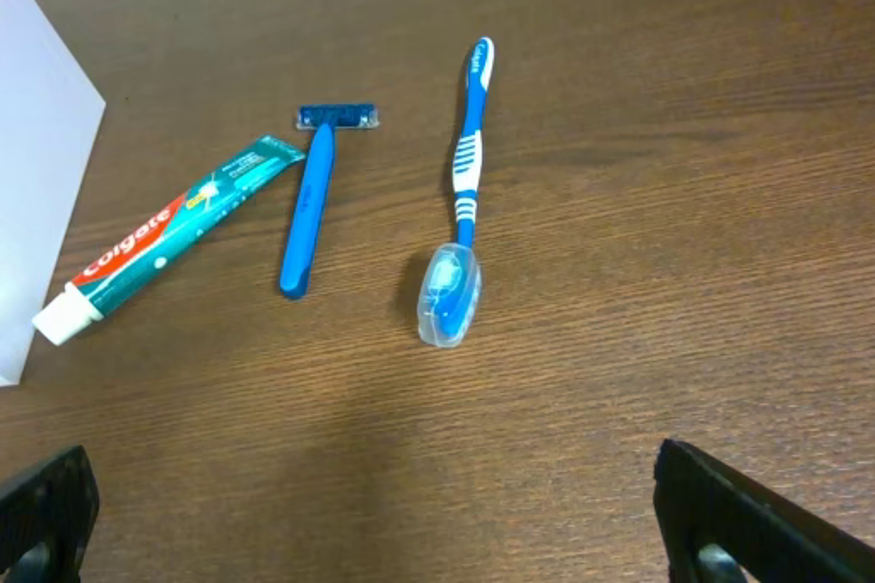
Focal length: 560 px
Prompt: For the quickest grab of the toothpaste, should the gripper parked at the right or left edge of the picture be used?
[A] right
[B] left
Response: B

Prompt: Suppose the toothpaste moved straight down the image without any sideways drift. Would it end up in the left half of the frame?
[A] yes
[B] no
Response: A

